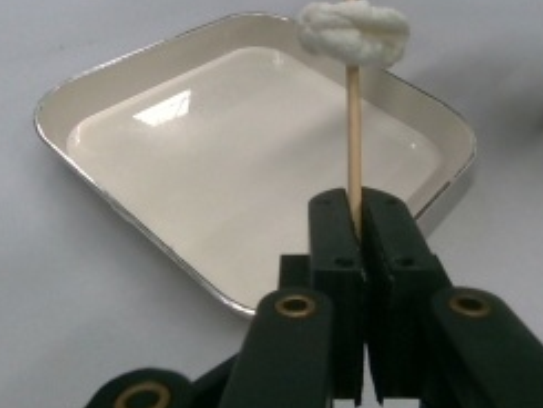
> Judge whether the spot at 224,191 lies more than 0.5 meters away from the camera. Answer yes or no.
no
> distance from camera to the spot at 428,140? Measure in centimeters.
around 23.6 centimeters
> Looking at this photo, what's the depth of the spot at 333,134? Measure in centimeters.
around 23.2 centimeters
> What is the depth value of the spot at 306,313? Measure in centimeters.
around 6.7 centimeters
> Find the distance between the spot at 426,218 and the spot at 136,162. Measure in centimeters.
around 12.6 centimeters
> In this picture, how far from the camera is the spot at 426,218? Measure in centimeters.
around 20.4 centimeters
